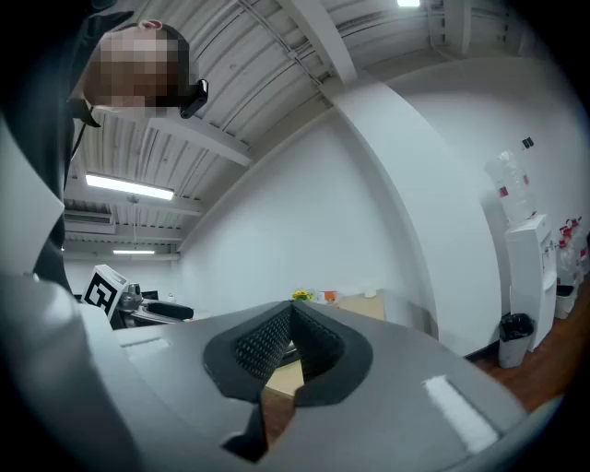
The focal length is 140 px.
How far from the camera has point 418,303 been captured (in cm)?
80.1

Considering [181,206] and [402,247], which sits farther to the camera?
[181,206]

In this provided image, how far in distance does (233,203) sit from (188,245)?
236.9 cm

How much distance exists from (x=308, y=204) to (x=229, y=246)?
150.2 cm

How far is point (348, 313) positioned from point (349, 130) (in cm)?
165.6

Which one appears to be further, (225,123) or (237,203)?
(237,203)

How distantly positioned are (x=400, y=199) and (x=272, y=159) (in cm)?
159.5

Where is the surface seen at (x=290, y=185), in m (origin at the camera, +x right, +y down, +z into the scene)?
(-0.056, -0.555, 1.541)

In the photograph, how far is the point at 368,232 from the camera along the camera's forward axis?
1.075m

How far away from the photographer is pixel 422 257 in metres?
0.686

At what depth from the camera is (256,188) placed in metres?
1.856

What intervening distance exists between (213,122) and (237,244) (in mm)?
1725

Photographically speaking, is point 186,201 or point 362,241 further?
point 186,201

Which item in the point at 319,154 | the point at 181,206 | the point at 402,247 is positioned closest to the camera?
the point at 402,247

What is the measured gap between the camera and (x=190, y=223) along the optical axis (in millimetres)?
3105

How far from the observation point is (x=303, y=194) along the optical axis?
1442 millimetres

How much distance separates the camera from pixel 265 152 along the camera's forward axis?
1.695 metres

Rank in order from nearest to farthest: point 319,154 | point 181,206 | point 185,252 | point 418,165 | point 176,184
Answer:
point 418,165 → point 319,154 → point 176,184 → point 181,206 → point 185,252

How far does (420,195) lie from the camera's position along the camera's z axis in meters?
0.677

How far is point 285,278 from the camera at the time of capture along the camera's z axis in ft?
4.884

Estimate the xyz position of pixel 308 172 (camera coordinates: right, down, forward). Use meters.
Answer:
(0.136, -0.663, 1.427)

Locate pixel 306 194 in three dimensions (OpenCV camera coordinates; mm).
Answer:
(113, -421, 1422)

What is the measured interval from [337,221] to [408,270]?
713 mm
